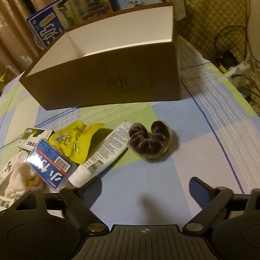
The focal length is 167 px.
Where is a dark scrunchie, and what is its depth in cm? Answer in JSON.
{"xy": [149, 139], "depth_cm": 21.8}
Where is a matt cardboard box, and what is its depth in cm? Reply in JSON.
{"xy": [110, 83], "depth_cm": 27.5}
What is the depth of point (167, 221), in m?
0.192
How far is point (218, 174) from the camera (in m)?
0.207
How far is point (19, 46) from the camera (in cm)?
112.0
